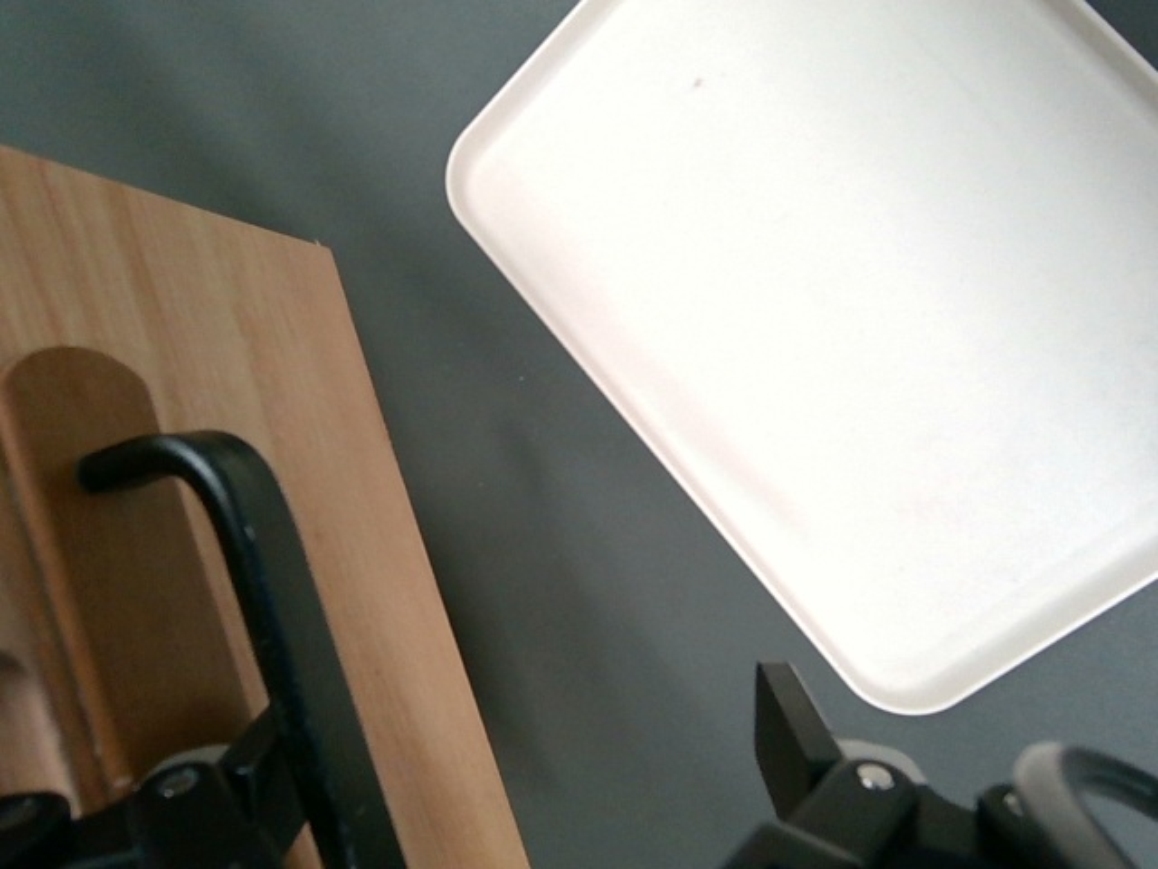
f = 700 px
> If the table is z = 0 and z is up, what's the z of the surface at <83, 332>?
9.3 in
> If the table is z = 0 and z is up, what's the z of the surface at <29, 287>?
9.6 in
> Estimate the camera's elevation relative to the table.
14.3 in
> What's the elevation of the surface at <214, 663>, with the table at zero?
9.7 in
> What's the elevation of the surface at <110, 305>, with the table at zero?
8.9 in
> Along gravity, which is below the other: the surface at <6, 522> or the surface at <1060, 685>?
the surface at <1060, 685>
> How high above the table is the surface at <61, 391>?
10.0 in
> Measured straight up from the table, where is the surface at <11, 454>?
10.5 in
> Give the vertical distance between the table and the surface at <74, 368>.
9.8 in
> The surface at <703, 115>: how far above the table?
0.0 in
